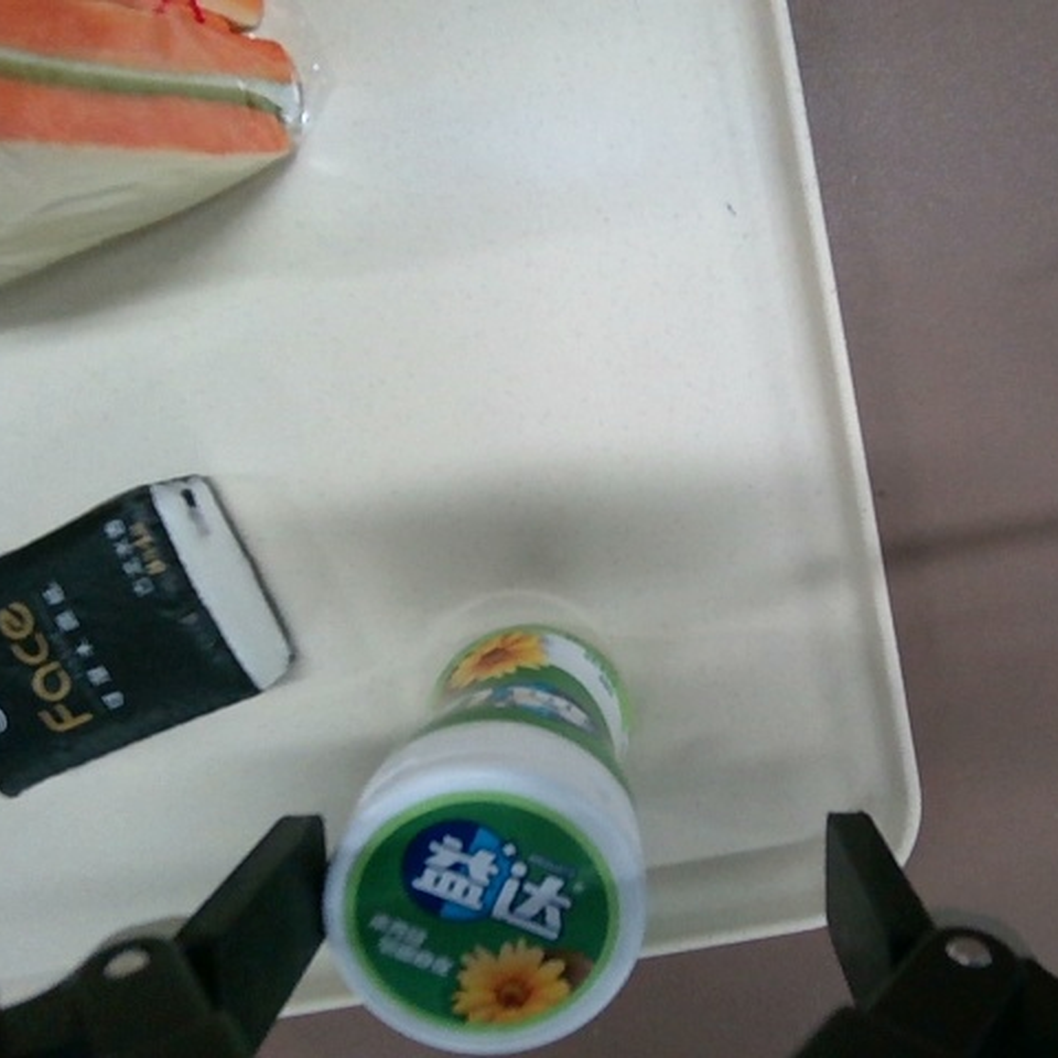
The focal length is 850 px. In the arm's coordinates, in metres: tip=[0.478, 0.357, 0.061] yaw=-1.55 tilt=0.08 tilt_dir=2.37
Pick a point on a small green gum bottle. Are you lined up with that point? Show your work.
Small green gum bottle: at (490, 882)
Where the gripper would land: (584, 821)
Offset right in the image ≈ -0.013 m
Offset up in the image ≈ 0.000 m
Image right, in the arm's axes = (cos(yaw), sin(yaw)) = (cos(-1.55), sin(-1.55)) = (0.021, -1.000)
Image up, in the arm's axes = (-sin(yaw), cos(yaw)) = (1.000, 0.021)
Move = offset right × image right + offset up × image up = -0.013 × (0.021, -1.000) + 0.000 × (1.000, 0.021) = (0.000, 0.013) m
Target = tip + move = (0.478, 0.357) + (0.000, 0.013) = (0.478, 0.370) m
Distance to move = √(0.000² + 0.013²) = 0.013 m
Lined up (within 0.02 m)? 0.013 < 0.02, so yes
